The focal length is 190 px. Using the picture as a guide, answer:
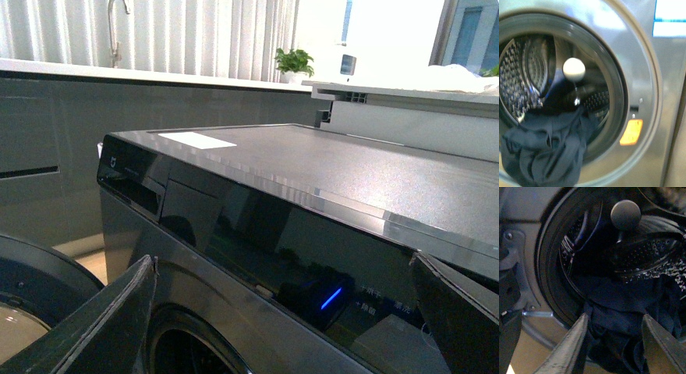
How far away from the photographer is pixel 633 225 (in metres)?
0.741

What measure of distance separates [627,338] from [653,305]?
9.5 cm

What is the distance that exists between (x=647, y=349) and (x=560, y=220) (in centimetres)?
23.0

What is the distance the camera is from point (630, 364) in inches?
14.33

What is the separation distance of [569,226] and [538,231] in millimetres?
46

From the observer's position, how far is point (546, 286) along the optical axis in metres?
0.348

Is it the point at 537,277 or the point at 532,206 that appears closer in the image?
the point at 532,206

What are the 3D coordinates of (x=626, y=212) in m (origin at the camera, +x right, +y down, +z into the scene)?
(0.126, -0.252, 0.711)

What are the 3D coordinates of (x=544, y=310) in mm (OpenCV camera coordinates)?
(-98, 61, 389)

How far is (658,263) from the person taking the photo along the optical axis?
2.554 feet

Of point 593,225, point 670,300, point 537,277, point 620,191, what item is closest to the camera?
point 620,191

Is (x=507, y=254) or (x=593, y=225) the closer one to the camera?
(x=507, y=254)

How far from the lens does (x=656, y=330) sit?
0.082 meters

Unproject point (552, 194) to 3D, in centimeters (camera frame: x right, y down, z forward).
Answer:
(-5.2, -11.2, 25.1)

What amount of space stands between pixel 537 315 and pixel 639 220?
542mm

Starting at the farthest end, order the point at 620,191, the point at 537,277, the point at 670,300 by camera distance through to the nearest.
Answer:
1. the point at 670,300
2. the point at 537,277
3. the point at 620,191

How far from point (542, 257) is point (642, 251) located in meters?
0.540

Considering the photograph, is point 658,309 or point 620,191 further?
point 658,309

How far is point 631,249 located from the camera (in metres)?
0.763

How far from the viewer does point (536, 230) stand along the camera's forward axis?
0.936 feet

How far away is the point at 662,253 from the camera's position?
0.769 metres

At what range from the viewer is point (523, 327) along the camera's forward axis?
1.317ft

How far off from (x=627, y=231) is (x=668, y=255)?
19.5cm
